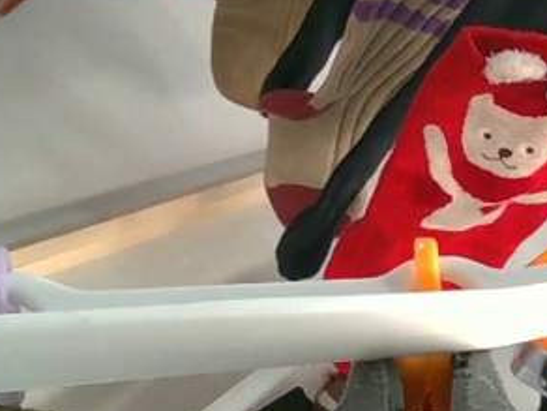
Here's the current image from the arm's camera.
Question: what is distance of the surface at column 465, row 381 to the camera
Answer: The camera is 11.4 cm from the surface at column 465, row 381.

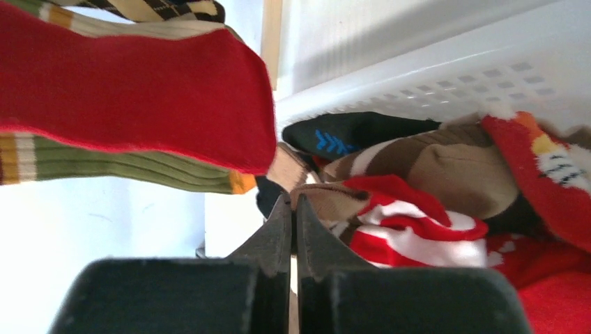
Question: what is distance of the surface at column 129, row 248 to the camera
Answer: The camera is 68.9 cm from the surface at column 129, row 248.

